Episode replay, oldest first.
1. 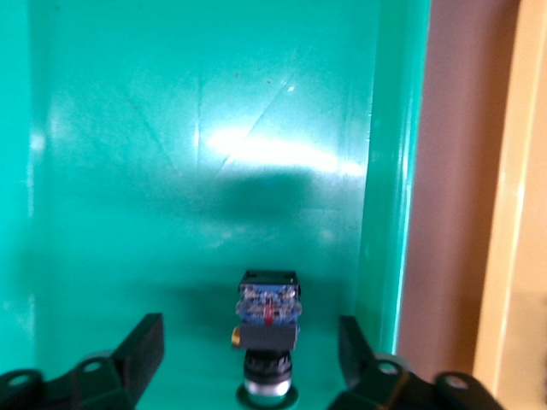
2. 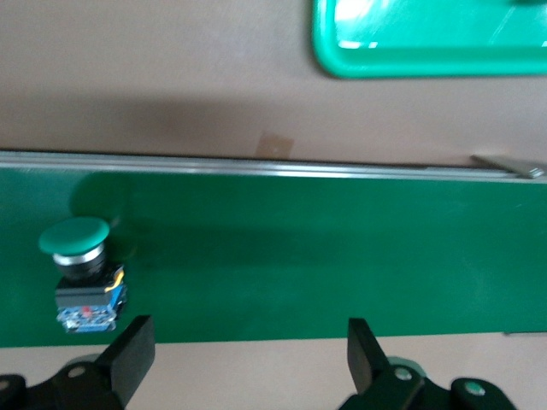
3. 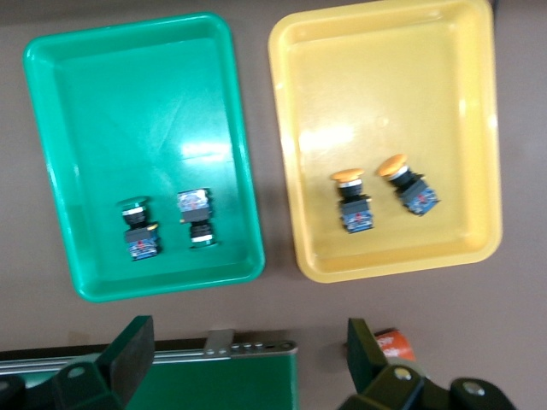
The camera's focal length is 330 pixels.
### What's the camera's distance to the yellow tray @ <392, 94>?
approx. 42.6 cm

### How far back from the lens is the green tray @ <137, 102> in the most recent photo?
approx. 42.6 cm

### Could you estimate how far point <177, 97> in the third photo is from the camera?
approx. 42.5 cm

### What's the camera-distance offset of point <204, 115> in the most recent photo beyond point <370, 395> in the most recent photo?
approx. 33.6 cm

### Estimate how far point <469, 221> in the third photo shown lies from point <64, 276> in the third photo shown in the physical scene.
approx. 56.0 cm

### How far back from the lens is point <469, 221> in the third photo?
approx. 44.6 cm

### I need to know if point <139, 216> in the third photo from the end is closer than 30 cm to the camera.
yes

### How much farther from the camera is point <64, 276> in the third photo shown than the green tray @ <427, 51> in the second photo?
19.0 cm

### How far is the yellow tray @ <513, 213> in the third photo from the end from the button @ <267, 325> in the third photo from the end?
approx. 15.1 cm

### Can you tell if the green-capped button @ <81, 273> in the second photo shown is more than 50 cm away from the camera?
no

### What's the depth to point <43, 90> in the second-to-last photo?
approx. 25.1 cm

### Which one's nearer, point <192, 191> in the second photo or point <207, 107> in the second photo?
point <192, 191> in the second photo

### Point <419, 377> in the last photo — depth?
approx. 10.3 cm

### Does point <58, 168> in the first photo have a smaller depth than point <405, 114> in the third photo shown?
yes

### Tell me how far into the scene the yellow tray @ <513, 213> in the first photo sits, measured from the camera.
approx. 18.3 cm

